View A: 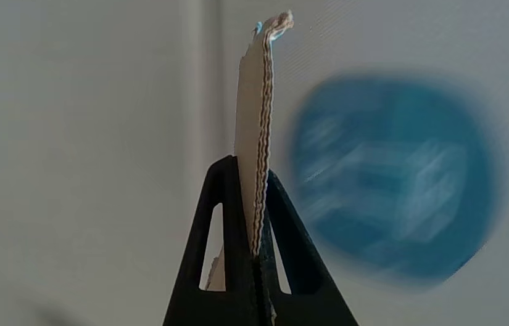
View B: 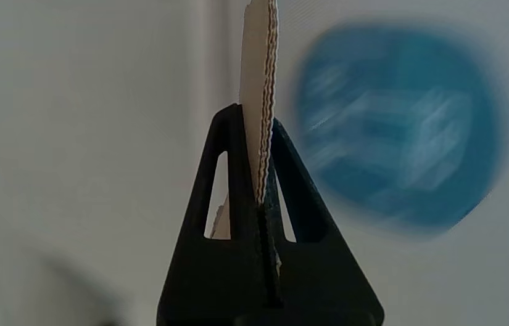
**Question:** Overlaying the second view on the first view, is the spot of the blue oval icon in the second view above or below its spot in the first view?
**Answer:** above

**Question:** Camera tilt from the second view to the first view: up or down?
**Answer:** up

